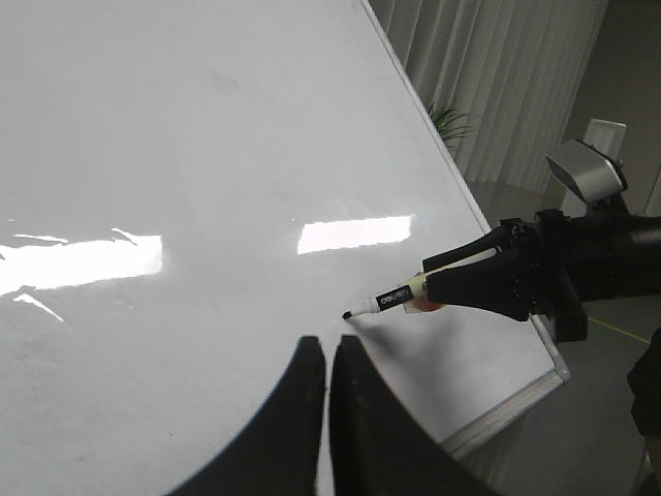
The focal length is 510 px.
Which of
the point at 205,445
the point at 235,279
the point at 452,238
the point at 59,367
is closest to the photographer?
the point at 59,367

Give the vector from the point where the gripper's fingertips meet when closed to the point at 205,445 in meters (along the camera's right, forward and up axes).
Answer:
(-0.065, 0.150, -0.080)

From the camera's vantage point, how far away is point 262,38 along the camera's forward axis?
523 mm

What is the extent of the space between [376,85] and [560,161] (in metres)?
0.343

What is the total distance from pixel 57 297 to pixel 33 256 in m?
0.025

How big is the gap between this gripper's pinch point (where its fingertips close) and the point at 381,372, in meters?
0.283

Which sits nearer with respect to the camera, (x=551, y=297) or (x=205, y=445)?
(x=205, y=445)

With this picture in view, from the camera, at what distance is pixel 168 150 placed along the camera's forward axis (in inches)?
14.07

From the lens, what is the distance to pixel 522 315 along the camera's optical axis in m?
0.369

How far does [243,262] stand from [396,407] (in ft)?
0.896

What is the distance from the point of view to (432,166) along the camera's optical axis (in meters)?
0.645

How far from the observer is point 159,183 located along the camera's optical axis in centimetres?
33.6

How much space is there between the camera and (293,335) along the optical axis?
1.127ft

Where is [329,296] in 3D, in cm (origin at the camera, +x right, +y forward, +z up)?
(-0.1, 39.0, -5.3)

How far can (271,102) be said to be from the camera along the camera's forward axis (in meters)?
0.474

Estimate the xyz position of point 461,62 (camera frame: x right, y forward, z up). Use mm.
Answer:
(577, 2269, 730)

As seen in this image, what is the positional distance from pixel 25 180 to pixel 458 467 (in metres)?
0.280

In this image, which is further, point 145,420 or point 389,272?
point 389,272

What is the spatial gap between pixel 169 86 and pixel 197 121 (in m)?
0.034

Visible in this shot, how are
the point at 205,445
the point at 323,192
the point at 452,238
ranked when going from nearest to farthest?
1. the point at 205,445
2. the point at 323,192
3. the point at 452,238

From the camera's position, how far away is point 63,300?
25.5 cm

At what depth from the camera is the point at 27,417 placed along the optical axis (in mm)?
221

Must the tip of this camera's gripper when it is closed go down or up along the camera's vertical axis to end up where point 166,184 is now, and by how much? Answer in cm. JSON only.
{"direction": "up", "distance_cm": 6.2}

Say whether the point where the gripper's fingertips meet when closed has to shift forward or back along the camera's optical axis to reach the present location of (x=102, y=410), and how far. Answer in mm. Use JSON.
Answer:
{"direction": "forward", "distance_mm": 126}

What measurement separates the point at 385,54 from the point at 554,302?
1.595 feet

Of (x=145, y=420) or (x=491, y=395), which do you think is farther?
(x=491, y=395)

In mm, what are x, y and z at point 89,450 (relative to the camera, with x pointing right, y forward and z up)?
(-109, 231, -100)
